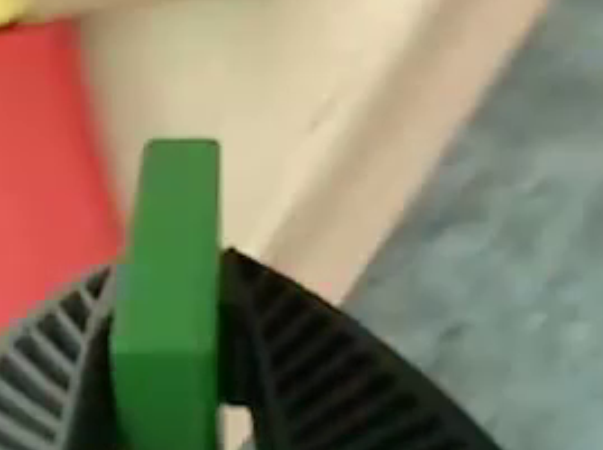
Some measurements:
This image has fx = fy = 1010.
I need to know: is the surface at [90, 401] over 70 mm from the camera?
yep
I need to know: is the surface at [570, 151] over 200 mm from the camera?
nope
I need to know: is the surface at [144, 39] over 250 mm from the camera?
nope
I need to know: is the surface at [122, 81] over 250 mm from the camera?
nope
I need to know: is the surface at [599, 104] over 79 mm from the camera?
yep
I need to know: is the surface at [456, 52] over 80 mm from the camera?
yep
